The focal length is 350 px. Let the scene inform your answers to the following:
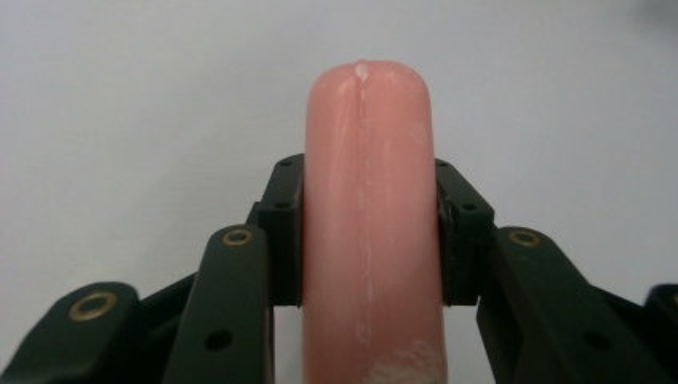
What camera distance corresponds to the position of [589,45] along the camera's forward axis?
19.2 cm

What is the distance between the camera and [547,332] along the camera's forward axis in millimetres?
52

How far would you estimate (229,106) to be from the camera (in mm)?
172

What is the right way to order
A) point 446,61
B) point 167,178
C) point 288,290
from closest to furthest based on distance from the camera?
point 288,290 < point 167,178 < point 446,61

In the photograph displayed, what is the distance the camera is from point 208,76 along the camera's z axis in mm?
178

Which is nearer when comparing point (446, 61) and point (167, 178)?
point (167, 178)

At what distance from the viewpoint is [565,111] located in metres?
0.179

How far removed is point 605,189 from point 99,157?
0.242 meters

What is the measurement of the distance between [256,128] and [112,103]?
0.073m

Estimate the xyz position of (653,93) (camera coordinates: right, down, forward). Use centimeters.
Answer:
(16.8, -5.3, 18.5)

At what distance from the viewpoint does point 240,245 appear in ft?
0.242

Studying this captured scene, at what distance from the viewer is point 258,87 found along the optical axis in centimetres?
17.6

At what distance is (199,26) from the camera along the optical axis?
0.187 meters

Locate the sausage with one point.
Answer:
(368,232)

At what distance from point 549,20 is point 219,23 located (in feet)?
0.606

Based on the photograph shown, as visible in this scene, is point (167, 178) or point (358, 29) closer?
point (167, 178)

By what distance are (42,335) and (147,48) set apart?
172mm

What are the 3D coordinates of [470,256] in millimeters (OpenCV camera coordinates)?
(30, 14, 78)
